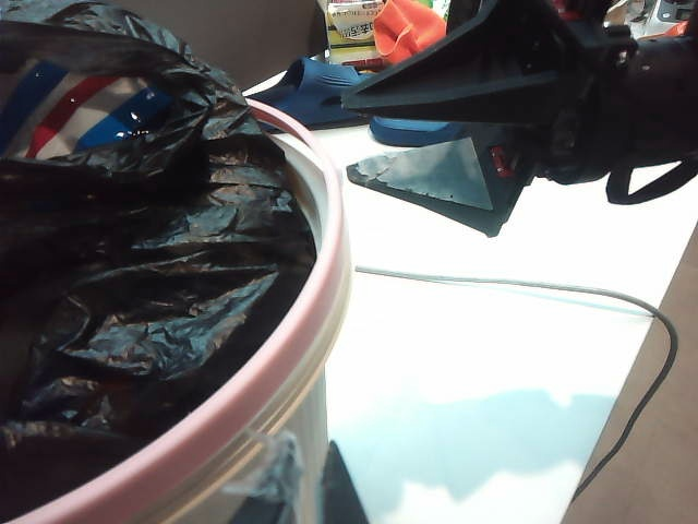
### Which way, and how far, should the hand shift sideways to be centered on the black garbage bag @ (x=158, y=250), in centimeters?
left 6.5

